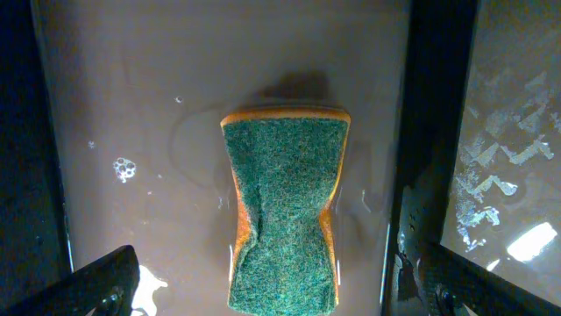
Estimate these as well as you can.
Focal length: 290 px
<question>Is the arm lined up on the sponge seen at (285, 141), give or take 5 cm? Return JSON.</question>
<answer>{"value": true}</answer>
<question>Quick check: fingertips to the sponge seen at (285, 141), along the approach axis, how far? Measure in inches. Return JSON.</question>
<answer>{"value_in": 1.2}</answer>
